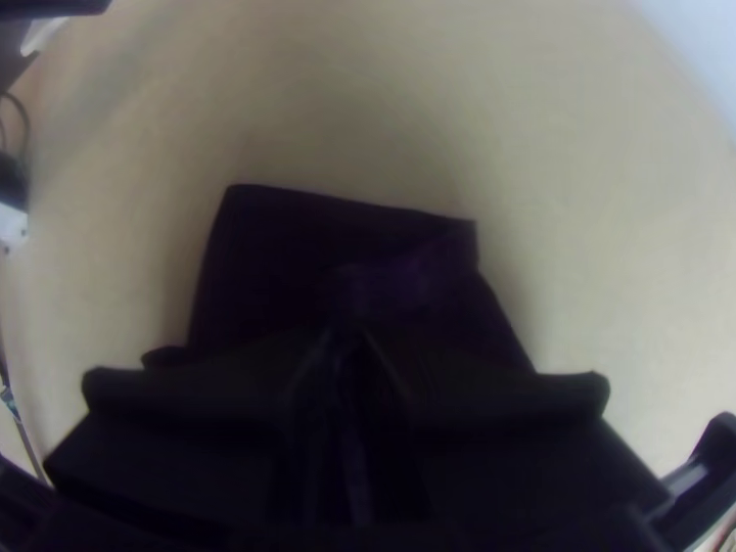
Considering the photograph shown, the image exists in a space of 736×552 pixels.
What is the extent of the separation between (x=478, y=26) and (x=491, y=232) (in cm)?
16.4

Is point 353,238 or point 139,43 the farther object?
point 139,43

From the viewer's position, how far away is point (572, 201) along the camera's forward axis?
0.618ft

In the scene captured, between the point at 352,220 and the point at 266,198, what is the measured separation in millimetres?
51

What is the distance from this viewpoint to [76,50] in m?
0.240

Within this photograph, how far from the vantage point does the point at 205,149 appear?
0.678 feet

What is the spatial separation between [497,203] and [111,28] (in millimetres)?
431

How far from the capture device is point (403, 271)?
169 mm

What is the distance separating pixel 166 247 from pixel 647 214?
32.6 centimetres

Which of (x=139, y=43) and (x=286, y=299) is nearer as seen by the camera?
(x=286, y=299)

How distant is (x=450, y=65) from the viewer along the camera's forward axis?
0.668 feet

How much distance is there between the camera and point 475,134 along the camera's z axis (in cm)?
19.7

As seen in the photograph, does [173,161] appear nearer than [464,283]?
No

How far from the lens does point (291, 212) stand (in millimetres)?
179

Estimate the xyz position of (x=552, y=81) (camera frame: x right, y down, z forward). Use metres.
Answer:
(0.136, -0.135, 0.198)

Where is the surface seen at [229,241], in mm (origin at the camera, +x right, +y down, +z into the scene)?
(-74, -17, 177)

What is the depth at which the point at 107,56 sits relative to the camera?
0.230m

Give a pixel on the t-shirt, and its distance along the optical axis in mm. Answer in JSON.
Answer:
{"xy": [316, 245], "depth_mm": 174}
